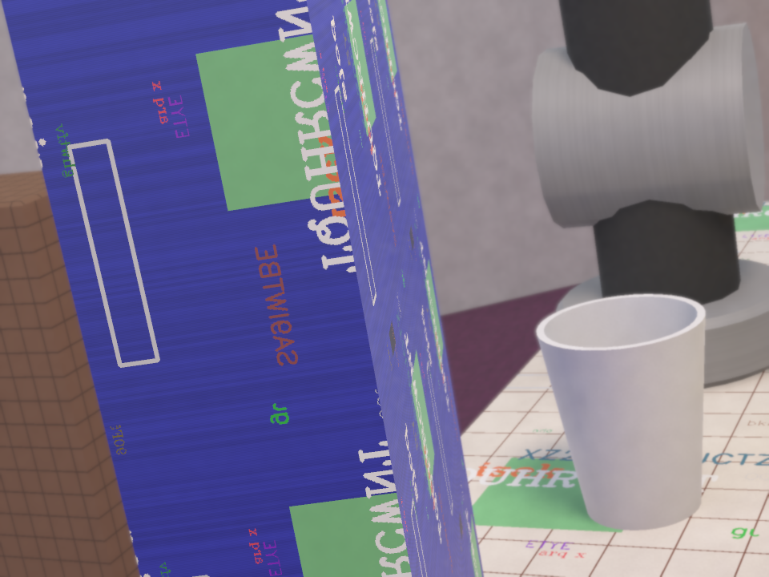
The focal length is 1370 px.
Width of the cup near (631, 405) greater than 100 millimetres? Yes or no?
No.

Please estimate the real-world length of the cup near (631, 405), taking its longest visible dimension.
96 millimetres.

